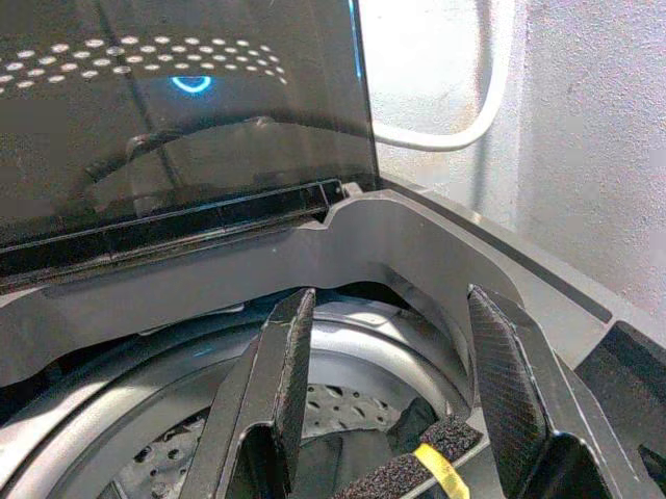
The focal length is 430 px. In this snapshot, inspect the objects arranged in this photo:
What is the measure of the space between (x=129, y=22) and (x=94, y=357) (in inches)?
12.83

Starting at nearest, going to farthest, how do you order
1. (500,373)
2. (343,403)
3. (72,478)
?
(500,373), (72,478), (343,403)

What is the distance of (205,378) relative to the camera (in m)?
0.49

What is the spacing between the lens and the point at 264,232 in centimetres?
40.8

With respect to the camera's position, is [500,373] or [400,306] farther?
[400,306]

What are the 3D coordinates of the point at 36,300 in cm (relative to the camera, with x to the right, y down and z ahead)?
(-24.7, 4.2, 34.9)

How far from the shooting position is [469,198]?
736 millimetres

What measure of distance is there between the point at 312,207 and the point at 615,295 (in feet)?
0.87

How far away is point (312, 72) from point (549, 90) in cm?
45.0

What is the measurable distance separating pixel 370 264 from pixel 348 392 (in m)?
0.20

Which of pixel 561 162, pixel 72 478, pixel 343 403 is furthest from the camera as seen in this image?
pixel 561 162

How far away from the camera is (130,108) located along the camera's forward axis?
1.178ft

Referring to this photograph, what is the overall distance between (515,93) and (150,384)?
686 mm

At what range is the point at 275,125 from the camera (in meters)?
0.40

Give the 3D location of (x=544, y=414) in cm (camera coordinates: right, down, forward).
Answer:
(3.4, 2.7, 6.8)

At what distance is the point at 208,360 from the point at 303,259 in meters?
0.17

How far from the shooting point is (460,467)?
14.9 centimetres

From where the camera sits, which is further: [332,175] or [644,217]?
[644,217]

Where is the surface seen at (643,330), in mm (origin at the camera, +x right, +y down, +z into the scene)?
(154, 40, 212)

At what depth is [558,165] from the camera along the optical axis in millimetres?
678

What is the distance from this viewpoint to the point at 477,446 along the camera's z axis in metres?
0.15

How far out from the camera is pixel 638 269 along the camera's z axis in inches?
23.65
